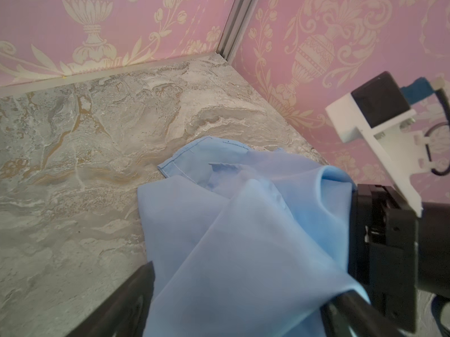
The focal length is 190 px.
How far are the pincers' tips from the wallpaper at pixel column 32, row 39, in centimeters? Leave out the unit.
34.6
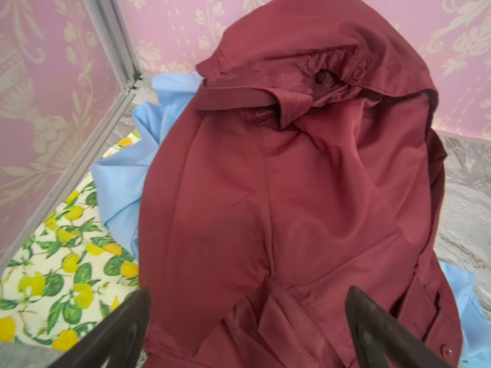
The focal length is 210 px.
How far are the pincers' tips from the light blue cloth at pixel column 119, row 172, in centimeters? Leave out the unit.
19.3
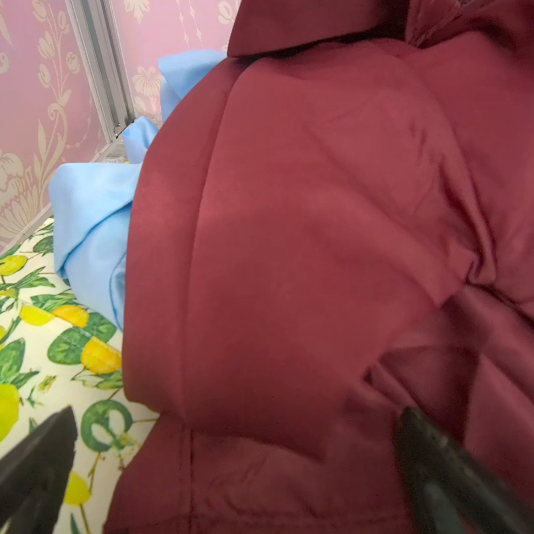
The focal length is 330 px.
How far are the pincers' tips from the light blue cloth at pixel column 89, row 188, in centimeters? Leave out the unit.
13.6
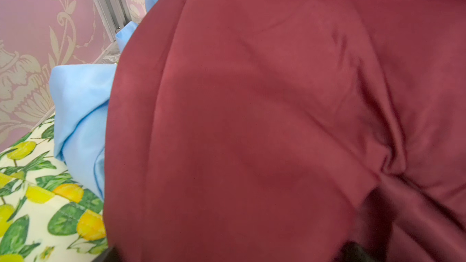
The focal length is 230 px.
How far are the pincers' tips from the light blue cloth at pixel column 80, row 83, in centimeters? Leave out the unit.
13.7
